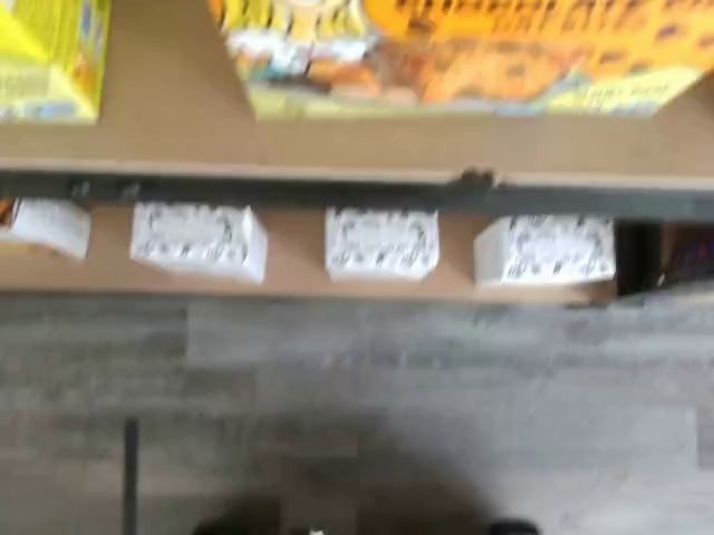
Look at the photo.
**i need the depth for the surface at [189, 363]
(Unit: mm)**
The surface at [189, 363] sits about 962 millimeters away.

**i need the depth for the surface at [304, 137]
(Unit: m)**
It's roughly 0.260 meters from the lens.

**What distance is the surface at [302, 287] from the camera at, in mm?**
898 millimeters or so.

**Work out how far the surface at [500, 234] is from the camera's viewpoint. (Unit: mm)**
Maybe 750 millimeters.

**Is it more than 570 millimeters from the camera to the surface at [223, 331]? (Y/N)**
Y

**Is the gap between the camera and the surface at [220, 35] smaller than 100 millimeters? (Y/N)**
N

